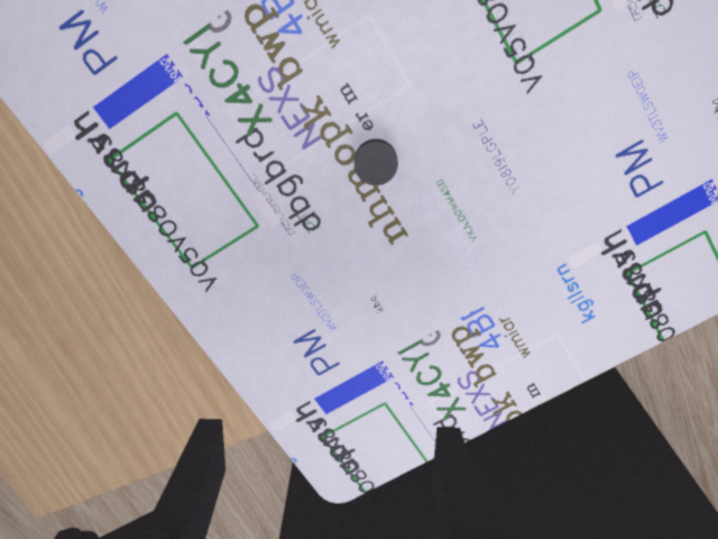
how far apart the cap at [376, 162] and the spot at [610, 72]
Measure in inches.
About 5.9 in
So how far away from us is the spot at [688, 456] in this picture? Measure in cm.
About 130.6 cm
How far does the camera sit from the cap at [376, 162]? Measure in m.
About 0.399 m
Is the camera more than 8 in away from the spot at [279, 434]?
Yes
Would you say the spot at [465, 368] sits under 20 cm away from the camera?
No
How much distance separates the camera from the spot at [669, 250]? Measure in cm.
About 42.8 cm
